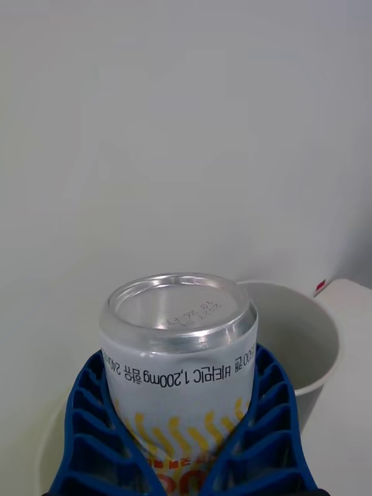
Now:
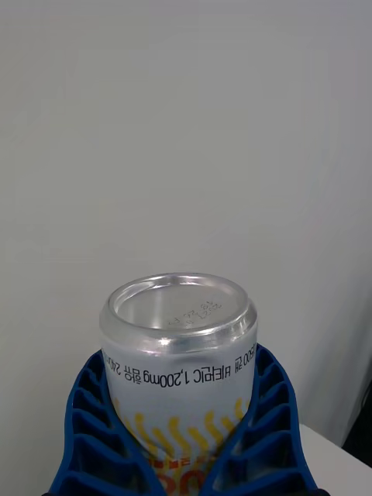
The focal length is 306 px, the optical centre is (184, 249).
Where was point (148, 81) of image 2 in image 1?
[257, 63]
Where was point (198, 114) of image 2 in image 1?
[280, 73]
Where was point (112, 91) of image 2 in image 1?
[242, 74]
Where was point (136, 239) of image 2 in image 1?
[251, 148]
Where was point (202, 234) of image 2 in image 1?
[282, 143]
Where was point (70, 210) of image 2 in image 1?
[226, 137]
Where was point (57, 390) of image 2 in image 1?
[220, 225]
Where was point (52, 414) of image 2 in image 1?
[218, 237]
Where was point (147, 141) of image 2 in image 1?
[256, 95]
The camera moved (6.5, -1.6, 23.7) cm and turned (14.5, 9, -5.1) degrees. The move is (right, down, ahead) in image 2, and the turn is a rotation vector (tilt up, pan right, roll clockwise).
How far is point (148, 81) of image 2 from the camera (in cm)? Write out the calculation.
Match in image 1: (257, 63)
Lens distortion: small
Without the rotation = (257, 63) rotated by (-14.5, -9, 5.1) degrees = (213, 164)
Shift in y = 164 - 81 = 83 px
Pixels from centre = 164 - 249 = -85 px
Depth = (focal length * move down - pixels from centre * move ahead) / shift = (306 * (-1.6) - (-85) * 23.7) / 83 = (-489.6 - (-2014.5)) / 83 = 1524.9 / 83 = 18.4 cm
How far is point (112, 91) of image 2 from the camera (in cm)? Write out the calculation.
Match in image 1: (242, 74)
Lens distortion: small
Without the rotation = (242, 74) rotated by (-14.5, -9, 5.1) degrees = (200, 171)
Shift in x = 200 - 112 = 88 px
Pixels from centre = 200 - 184 = 16 px
Depth = (focal length * move right - pixels from centre * move ahead) / shift = (306 * 6.5 - 16 * 23.7) / 88 = (1989 - 379.2) / 88 = 1609.8 / 88 = 18.3 cm
